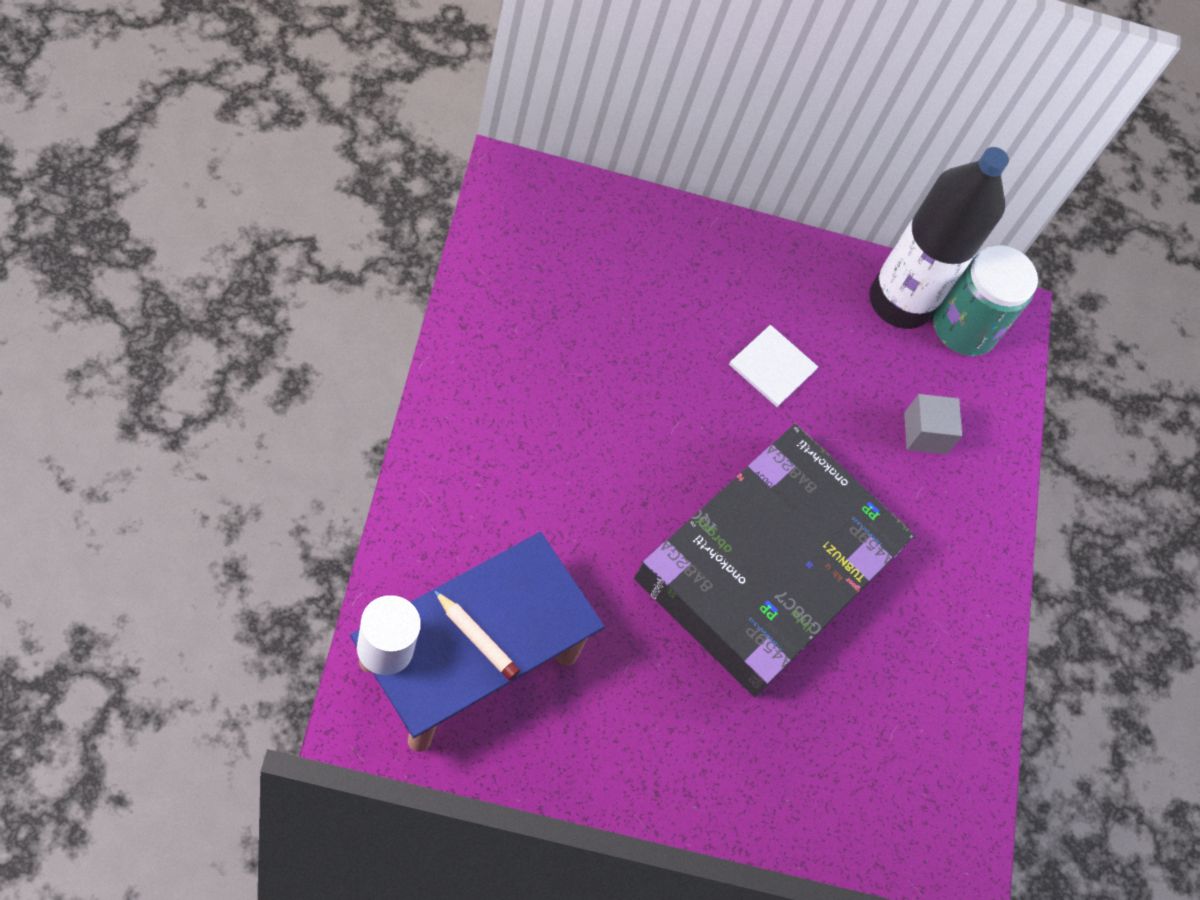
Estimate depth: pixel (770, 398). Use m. Roughly 2.04 m
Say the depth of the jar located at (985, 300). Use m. Roughly 2.03 m
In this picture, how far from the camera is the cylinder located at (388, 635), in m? Roughly 1.65 m
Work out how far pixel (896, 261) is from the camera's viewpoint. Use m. Roughly 2.06 m
